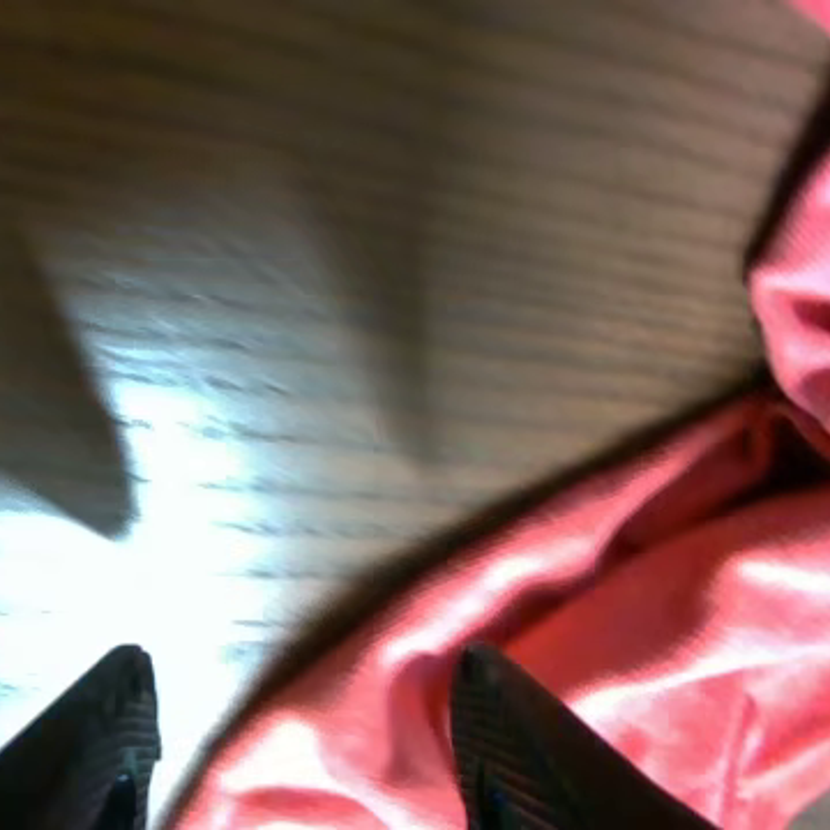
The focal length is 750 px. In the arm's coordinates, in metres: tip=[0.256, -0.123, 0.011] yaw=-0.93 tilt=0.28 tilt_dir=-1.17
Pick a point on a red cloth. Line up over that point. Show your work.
Red cloth: at (798, 612)
Spot straight below the gripper: (257, 560)
Error right in the image ≈ 0.089 m
Error up in the image ≈ -0.014 m
Image right, in the arm's axes = (cos(yaw), sin(yaw)) = (cos(-0.93), sin(-0.93)) = (0.598, -0.802)
Image up, in the arm's axes = (-sin(yaw), cos(yaw)) = (0.802, 0.598)
Move = error right × image right + error up × image up = 0.089 × (0.598, -0.802) + (-0.014) × (0.802, 0.598) = (0.042, -0.080) m
Goal = tip + move = (0.256, -0.123) + (0.042, -0.080) = (0.298, -0.203) m
Distance to move = √(0.042² + (-0.080)²) = 0.090 m
Lined up already (within 0.02 m)? 0.090 ≥ 0.02, so no
